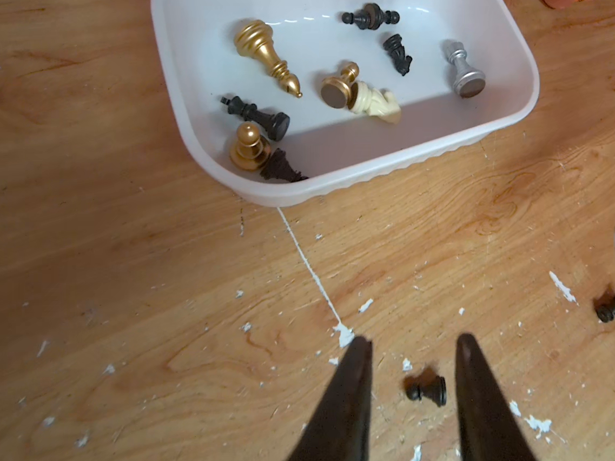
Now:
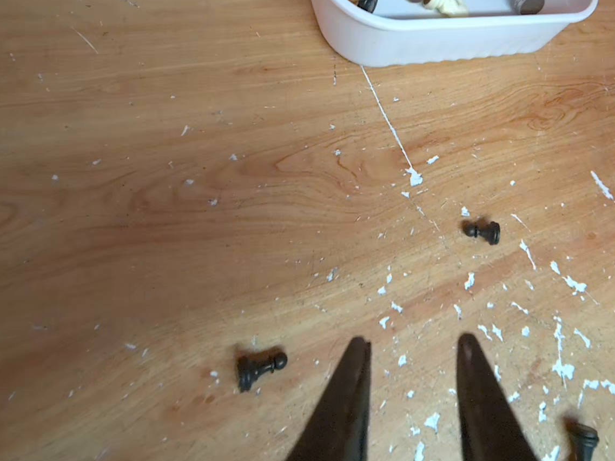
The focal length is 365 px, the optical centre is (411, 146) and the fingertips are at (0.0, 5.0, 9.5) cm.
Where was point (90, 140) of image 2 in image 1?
out of view
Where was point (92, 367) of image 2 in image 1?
out of view
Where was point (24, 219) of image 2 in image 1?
out of view
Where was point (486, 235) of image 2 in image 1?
[431, 395]
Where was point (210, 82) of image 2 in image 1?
[77, 271]
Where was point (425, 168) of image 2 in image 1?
[357, 320]
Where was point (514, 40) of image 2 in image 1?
[451, 145]
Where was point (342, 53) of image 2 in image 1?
[247, 198]
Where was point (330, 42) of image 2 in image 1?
[231, 188]
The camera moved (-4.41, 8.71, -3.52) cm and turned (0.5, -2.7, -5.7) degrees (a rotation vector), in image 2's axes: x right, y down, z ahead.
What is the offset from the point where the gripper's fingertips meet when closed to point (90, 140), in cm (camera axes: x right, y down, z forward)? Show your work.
Match in image 1: out of view, so can't triangulate
Depth ~ 20.6 cm
Right of the camera ~ -18.3 cm
Down from the camera ~ -0.3 cm
From the fingertips = (right, down, depth) - fingertips = (-18.3, -0.3, 20.6) - (0.0, 5.0, 9.5) = (-18.3, -5.3, 11.1) cm
Between the fingers? no
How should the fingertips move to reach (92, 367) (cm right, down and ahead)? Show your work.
Match in image 1: out of view, so can't triangulate
Depth ~ 17.2 cm
Right of the camera ~ -15.1 cm
Down from the camera ~ 9.8 cm
From the fingertips = (right, down, depth) - fingertips = (-15.1, 9.8, 17.2) - (0.0, 5.0, 9.5) = (-15.1, 4.8, 7.7) cm
Between the fingers? no
